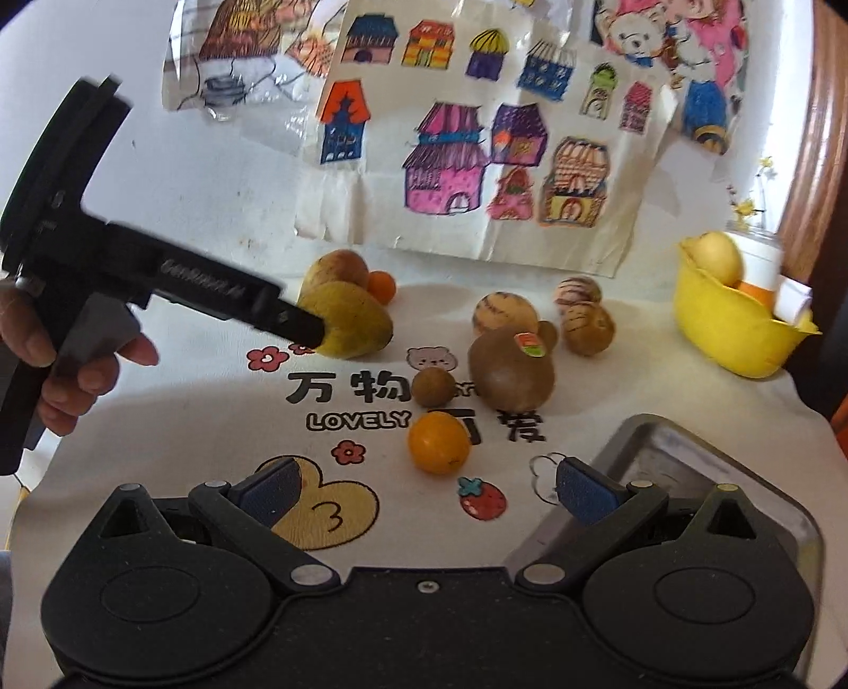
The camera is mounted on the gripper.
Would a person facing the camera see the yellow fruit @ (358, 324) to the right of the kiwi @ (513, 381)?
(A) yes
(B) no
Answer: (A)
Would pulling the metal tray @ (652, 448) to the left bring it closer to the centre of the photo?
(A) no
(B) yes
Answer: (B)
Which edge of the photo, left or right, is the metal tray @ (652, 448) nearer to?
(A) right
(B) left
Answer: (A)
If the yellow fruit @ (358, 324) and the kiwi got mixed up and traded places, where would the kiwi sit relative to the yellow fruit @ (358, 324) afterward, left or right?
(A) left
(B) right
Answer: (A)
